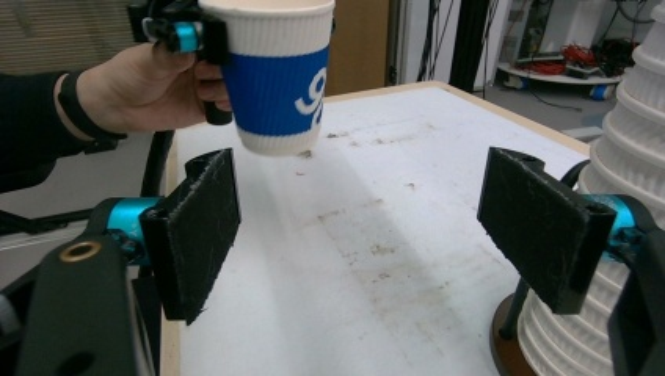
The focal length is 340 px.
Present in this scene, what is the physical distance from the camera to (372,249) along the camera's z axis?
12.31 inches

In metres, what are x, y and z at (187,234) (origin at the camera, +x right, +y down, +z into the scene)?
(-0.033, 0.011, 0.078)

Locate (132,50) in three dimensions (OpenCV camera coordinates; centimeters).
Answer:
(-15.0, -10.2, 25.3)

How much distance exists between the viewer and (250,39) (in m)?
0.178

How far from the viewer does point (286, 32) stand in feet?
0.577

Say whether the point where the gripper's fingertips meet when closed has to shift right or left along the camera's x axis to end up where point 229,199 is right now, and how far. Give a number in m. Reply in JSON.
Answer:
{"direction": "left", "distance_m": 0.040}

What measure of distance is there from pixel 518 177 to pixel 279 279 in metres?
0.232

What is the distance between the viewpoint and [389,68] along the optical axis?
215.0 cm

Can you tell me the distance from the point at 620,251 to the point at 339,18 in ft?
6.642

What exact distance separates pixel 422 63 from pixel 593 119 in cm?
170.7

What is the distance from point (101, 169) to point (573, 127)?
2929 millimetres

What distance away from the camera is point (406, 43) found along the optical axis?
2011mm

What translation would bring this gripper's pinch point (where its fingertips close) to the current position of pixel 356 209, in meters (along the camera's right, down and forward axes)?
(0.017, 0.017, 0.252)

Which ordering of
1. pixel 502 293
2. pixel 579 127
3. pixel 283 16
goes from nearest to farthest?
1. pixel 283 16
2. pixel 502 293
3. pixel 579 127

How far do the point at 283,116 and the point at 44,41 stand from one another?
2383mm

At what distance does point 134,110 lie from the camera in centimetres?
28.9

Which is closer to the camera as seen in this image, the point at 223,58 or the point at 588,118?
the point at 223,58

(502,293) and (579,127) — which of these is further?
(579,127)

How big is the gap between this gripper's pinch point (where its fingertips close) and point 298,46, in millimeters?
112

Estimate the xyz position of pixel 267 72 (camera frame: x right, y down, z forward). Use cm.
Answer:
(-3.6, -6.4, 19.0)

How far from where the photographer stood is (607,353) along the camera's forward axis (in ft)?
0.527

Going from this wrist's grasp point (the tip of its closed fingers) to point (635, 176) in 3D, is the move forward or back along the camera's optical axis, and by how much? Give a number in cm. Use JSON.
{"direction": "forward", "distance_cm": 1.9}

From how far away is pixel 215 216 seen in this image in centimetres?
9.4

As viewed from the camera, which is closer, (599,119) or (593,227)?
(593,227)

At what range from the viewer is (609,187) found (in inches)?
5.63

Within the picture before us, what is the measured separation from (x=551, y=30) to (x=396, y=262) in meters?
3.545

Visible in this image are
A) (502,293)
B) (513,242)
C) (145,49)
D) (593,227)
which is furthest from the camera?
(502,293)
